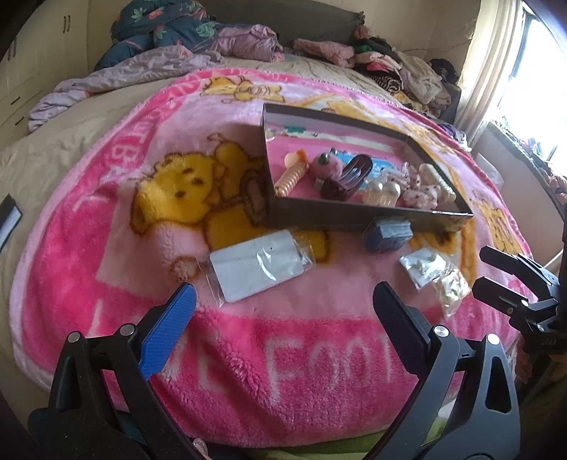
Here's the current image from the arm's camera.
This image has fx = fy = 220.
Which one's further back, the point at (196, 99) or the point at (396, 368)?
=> point at (196, 99)
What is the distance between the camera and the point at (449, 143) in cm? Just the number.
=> 56.3
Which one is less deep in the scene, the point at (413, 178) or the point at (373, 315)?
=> point at (373, 315)
